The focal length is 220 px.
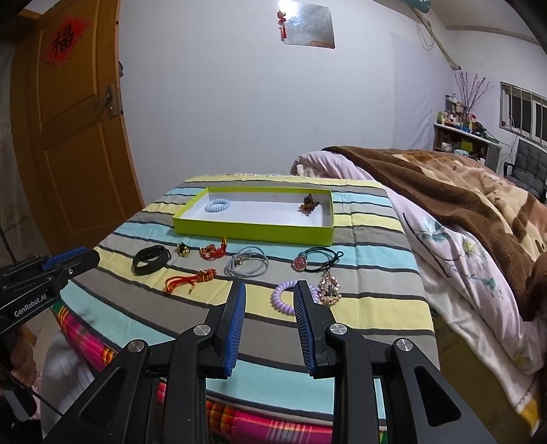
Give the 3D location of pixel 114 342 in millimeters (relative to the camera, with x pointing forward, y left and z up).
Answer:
(178, 185, -138)

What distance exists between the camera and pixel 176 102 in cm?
117.1

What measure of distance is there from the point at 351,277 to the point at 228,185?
425 mm

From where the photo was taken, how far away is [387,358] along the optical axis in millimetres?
62

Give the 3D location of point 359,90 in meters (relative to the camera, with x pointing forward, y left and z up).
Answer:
(1.423, -0.681, 1.039)

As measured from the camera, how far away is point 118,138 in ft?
2.88

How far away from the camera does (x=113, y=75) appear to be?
69.6 cm

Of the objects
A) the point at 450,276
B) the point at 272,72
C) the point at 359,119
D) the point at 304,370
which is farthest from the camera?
the point at 359,119

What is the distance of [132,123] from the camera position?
114.1 centimetres

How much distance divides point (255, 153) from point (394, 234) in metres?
1.29

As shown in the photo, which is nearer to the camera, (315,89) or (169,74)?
(169,74)

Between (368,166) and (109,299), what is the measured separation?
2.664 ft

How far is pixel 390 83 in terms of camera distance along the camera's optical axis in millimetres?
1438

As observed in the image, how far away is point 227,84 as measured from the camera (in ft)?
3.96

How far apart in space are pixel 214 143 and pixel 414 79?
193.9cm

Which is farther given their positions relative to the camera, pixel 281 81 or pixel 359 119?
pixel 359 119

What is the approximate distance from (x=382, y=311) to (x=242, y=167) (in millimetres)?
1421

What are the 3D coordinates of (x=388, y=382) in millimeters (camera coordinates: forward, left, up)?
(57, -43, -58)

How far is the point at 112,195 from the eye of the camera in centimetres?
101.5

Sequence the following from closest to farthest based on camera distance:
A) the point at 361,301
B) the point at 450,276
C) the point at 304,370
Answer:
the point at 304,370
the point at 361,301
the point at 450,276

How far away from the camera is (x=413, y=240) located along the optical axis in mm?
454

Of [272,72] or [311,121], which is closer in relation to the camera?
[272,72]

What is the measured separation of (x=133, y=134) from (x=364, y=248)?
1.51m
